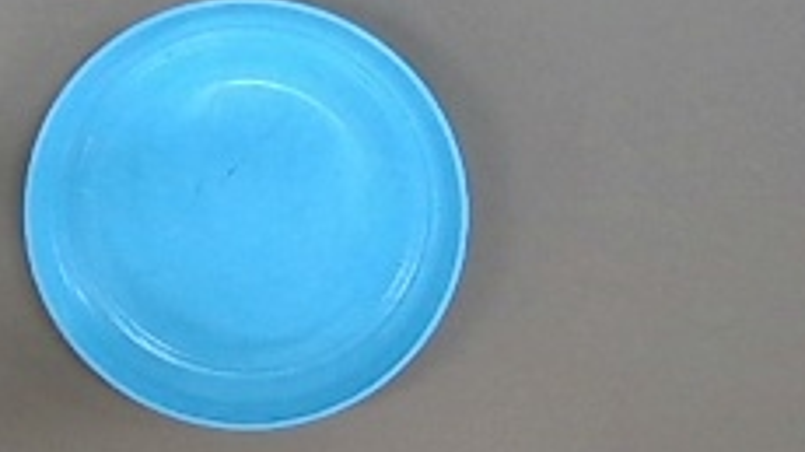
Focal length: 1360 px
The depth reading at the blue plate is 62.3 cm.
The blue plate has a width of 19.7 cm.
